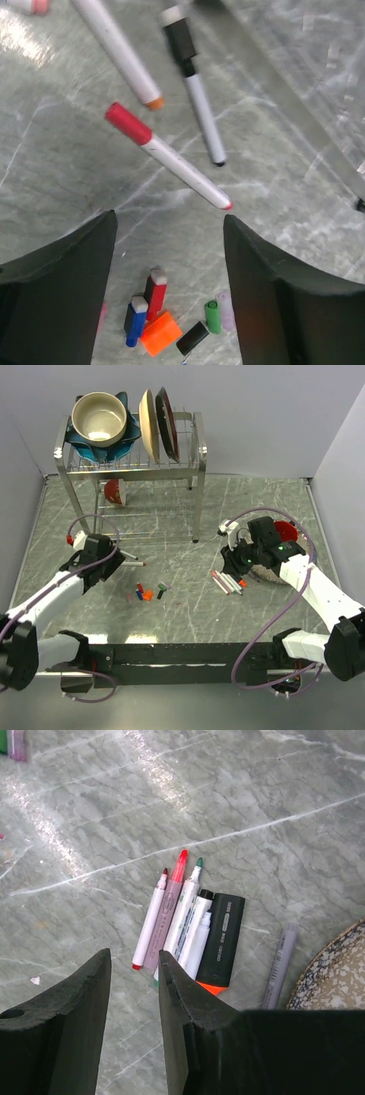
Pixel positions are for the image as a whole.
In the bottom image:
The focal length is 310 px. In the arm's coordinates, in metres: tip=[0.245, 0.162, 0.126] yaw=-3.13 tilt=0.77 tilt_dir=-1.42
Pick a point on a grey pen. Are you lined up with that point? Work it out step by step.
Grey pen: pixel (279, 964)
Going straight down, the gripper lands at: (157, 926)
Error right in the image ≈ 0.098 m
Error up in the image ≈ -0.028 m
Image right, in the arm's axes = (cos(yaw), sin(yaw)) = (cos(-3.13), sin(-3.13)) = (-1.000, -0.012)
Image up, in the arm's axes = (-sin(yaw), cos(yaw)) = (0.012, -1.000)
Move = error right · image right + error up · image up = 0.098 · (-1.000, -0.012) + (-0.028) · (0.012, -1.000) = (-0.098, 0.027) m
Target = tip + move = (0.245, 0.162) + (-0.098, 0.027) = (0.147, 0.189) m
Length of the move = √((-0.098)² + 0.027²) = 0.102 m
Lined up (within 0.02 m)? 0.102 ≥ 0.02, so no
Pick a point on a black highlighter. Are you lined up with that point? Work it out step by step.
Black highlighter: pixel (220, 938)
Going straight down, the gripper lands at: (157, 926)
Error right in the image ≈ 0.051 m
Error up in the image ≈ -0.008 m
Image right, in the arm's axes = (cos(yaw), sin(yaw)) = (cos(-3.13), sin(-3.13)) = (-1.000, -0.012)
Image up, in the arm's axes = (-sin(yaw), cos(yaw)) = (0.012, -1.000)
Move = error right · image right + error up · image up = 0.051 · (-1.000, -0.012) + (-0.008) · (0.012, -1.000) = (-0.051, 0.007) m
Target = tip + move = (0.245, 0.162) + (-0.051, 0.007) = (0.194, 0.169) m
Length of the move = √((-0.051)² + 0.007²) = 0.051 m
Lined up (within 0.02 m)? 0.051 ≥ 0.02, so no
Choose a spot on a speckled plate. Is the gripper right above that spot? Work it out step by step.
Speckled plate: pixel (361, 968)
Going straight down, the gripper lands at: (157, 926)
Error right in the image ≈ 0.159 m
Error up in the image ≈ -0.030 m
Image right, in the arm's axes = (cos(yaw), sin(yaw)) = (cos(-3.13), sin(-3.13)) = (-1.000, -0.012)
Image up, in the arm's axes = (-sin(yaw), cos(yaw)) = (0.012, -1.000)
Move = error right · image right + error up · image up = 0.159 · (-1.000, -0.012) + (-0.030) · (0.012, -1.000) = (-0.159, 0.028) m
Target = tip + move = (0.245, 0.162) + (-0.159, 0.028) = (0.086, 0.190) m
Length of the move = √((-0.159)² + 0.028²) = 0.161 m
Lined up (within 0.02 m)? 0.161 ≥ 0.02, so no
